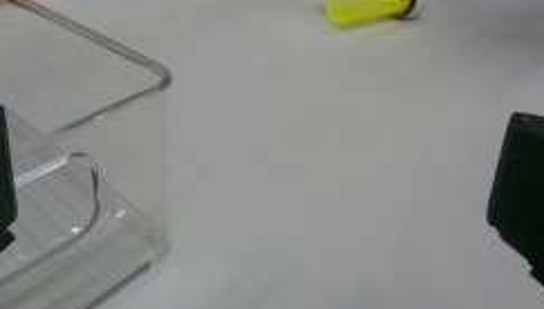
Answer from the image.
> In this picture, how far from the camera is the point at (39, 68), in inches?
8.3
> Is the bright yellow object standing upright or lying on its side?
The bright yellow object is lying on its side.
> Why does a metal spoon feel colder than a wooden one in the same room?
Metal conducts heat away from your hand faster than wood does.
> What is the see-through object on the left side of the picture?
A clear plastic container
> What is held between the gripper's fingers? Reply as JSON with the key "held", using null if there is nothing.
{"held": null}
